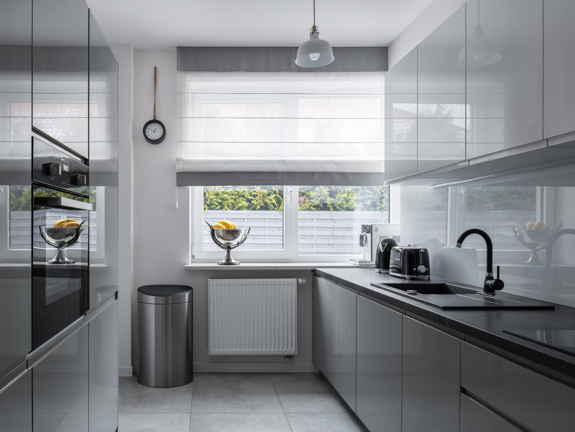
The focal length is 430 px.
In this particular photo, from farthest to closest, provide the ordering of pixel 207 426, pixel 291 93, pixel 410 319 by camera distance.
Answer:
pixel 291 93
pixel 207 426
pixel 410 319

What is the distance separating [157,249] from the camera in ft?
11.6

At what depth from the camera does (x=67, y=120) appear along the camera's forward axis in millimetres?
1544

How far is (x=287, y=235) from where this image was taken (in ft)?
12.2

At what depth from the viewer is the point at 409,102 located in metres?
2.52

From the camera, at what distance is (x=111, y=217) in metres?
2.11

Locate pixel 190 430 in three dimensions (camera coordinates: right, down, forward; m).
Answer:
(-0.56, 1.24, 2.52)

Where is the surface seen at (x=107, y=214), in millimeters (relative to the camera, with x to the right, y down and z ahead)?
(-843, -7, 2038)

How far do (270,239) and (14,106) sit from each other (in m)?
2.69

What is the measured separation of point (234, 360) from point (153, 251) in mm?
1110

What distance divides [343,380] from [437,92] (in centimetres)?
181

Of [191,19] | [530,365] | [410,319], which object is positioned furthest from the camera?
[191,19]

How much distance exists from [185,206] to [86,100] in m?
1.84

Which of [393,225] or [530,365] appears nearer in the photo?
[530,365]

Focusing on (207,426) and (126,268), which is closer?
(207,426)

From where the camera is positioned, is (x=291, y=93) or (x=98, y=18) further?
(x=291, y=93)

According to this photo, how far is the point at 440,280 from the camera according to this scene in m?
2.66

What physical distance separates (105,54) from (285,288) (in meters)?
2.11

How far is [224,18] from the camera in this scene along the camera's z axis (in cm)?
303

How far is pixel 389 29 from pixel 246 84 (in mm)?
1198

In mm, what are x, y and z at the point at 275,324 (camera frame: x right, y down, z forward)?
(-97, 865, 3462)

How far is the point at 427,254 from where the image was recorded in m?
2.66

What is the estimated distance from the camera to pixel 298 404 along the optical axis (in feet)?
9.57
